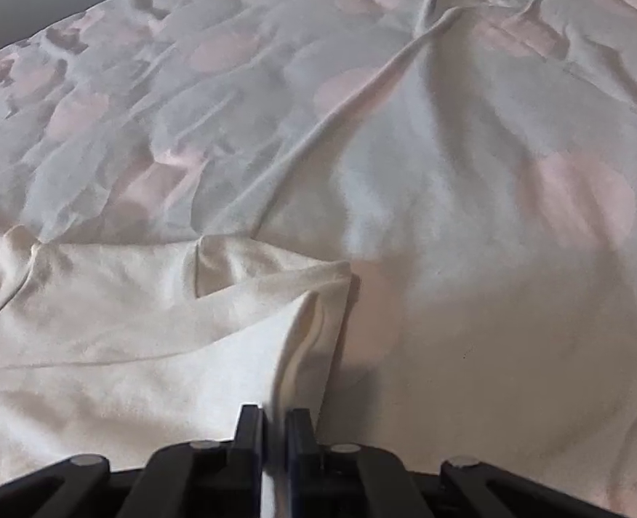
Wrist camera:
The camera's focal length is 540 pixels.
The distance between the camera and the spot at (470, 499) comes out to 0.075 m.
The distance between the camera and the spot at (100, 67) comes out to 0.555 m.
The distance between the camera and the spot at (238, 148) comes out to 0.365 m.
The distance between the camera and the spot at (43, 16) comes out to 1.365 m.
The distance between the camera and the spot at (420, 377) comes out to 0.227 m.
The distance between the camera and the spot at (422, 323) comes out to 0.244 m.
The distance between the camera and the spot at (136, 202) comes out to 0.354 m.
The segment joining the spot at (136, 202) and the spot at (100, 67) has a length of 0.295 m.
